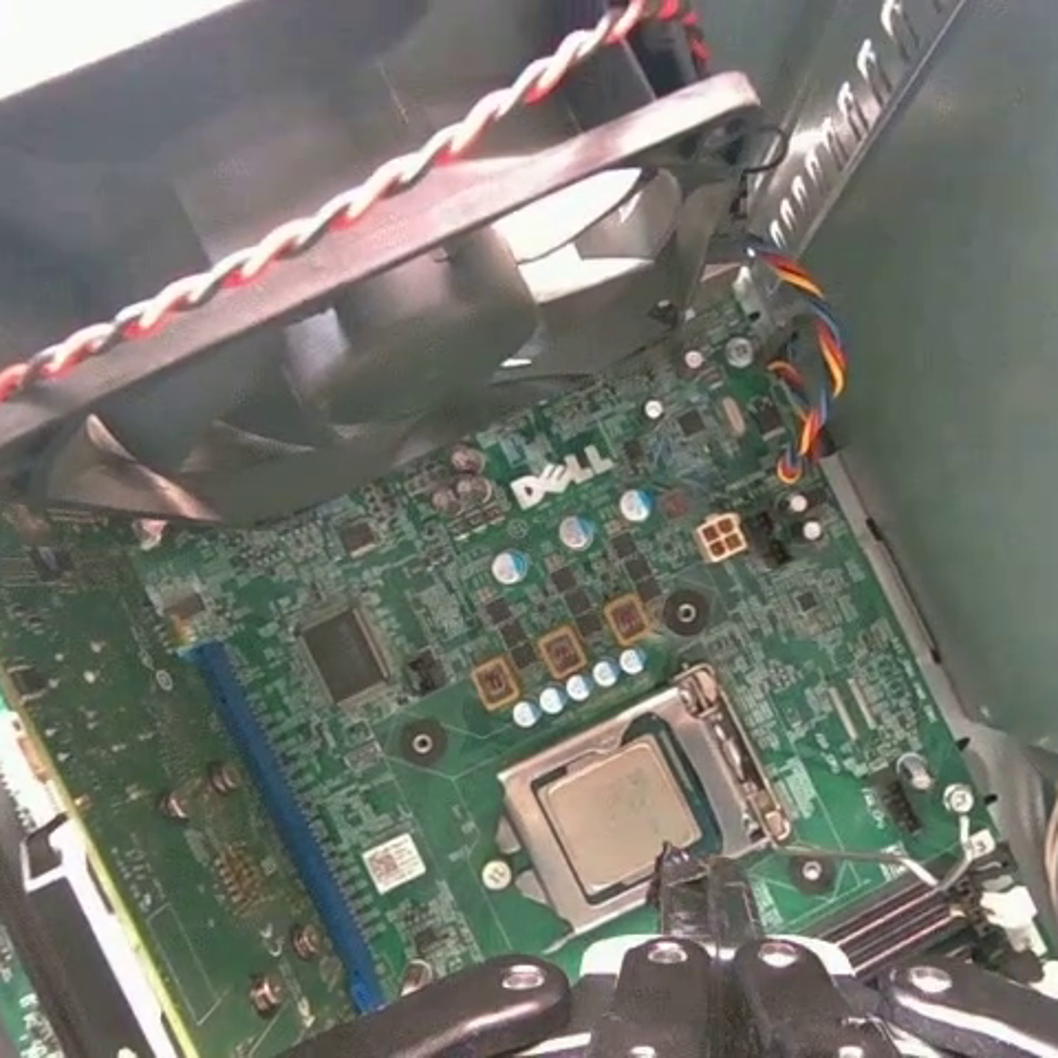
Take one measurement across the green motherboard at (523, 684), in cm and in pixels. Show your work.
Physical size ≈ 18.6 cm
Opposite edges: (72, 806), (879, 589)
Apparent size = sqrt((879 - 72)^2 + (806 - 589)^2) = 836 px
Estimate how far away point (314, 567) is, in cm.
22.4
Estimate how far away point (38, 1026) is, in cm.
21.3
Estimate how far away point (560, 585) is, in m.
0.228
